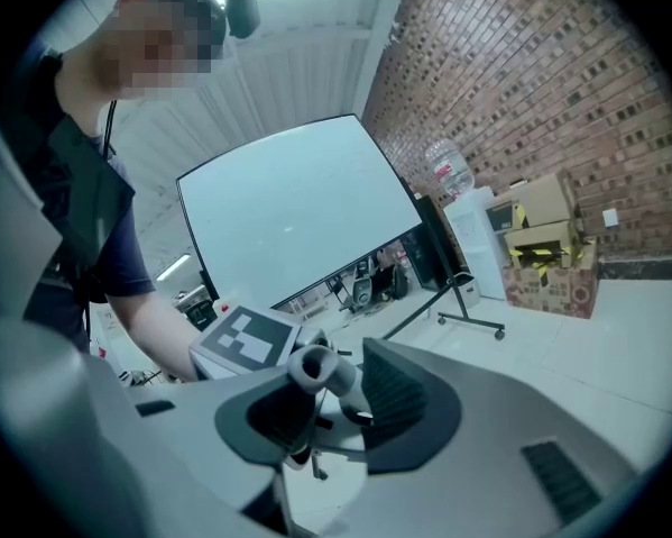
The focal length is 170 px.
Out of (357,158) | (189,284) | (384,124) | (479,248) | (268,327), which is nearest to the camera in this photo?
(268,327)

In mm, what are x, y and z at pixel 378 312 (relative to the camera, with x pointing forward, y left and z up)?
(2145, -556, -577)

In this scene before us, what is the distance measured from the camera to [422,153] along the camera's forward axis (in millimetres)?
1412

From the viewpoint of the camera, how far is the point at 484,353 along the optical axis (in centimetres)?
74.4

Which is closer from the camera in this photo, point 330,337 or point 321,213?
point 321,213

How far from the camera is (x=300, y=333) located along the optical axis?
143 millimetres

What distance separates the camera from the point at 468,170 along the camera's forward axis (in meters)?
0.931

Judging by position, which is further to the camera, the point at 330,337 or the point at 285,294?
the point at 330,337

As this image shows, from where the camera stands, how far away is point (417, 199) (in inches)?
67.07

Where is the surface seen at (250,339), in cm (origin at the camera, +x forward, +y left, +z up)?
(11.8, 6.6, -5.5)

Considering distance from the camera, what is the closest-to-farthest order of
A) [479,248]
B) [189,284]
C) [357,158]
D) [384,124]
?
[357,158]
[479,248]
[384,124]
[189,284]

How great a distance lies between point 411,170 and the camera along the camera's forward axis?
1709mm

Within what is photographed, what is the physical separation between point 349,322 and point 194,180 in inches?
89.57

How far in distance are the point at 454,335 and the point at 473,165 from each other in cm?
134.4

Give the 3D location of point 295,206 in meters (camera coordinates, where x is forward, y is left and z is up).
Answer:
(0.794, 0.202, 0.311)

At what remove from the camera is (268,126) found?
181.1cm

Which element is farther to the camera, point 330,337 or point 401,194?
point 330,337

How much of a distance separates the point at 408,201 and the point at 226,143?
2.435 meters

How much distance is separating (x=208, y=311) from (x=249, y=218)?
4.070ft

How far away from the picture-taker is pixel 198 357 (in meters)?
0.088

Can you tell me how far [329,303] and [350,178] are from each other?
332.2 centimetres

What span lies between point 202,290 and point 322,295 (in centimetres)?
310.4

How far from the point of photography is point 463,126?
86.2cm
